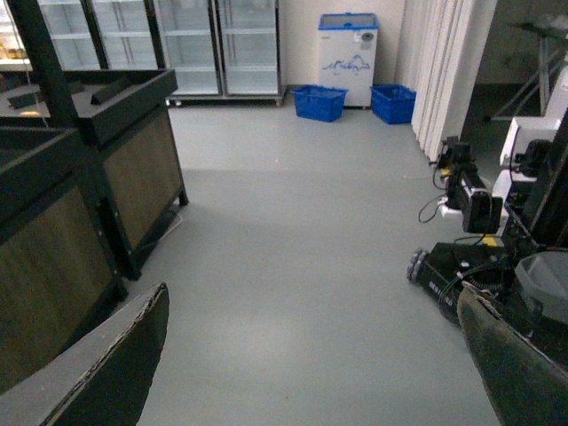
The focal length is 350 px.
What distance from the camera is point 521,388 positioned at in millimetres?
76

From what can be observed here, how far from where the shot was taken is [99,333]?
2.99 inches

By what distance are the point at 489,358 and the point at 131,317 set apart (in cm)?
8.6

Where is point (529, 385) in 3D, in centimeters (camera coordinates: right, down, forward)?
(5.2, 3.6, 7.4)

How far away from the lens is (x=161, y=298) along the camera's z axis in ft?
0.309

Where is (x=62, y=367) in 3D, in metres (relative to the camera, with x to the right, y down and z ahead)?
(-0.042, 0.029, 0.067)

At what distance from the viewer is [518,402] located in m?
0.077

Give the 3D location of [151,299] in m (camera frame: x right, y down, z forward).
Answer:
(-0.033, 0.021, 0.088)

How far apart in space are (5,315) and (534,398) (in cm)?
108.5

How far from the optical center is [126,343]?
77 millimetres

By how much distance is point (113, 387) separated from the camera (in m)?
0.073

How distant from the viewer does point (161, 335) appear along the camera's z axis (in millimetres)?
94

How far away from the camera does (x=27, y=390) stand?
2.43 inches

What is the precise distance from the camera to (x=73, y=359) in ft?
0.225
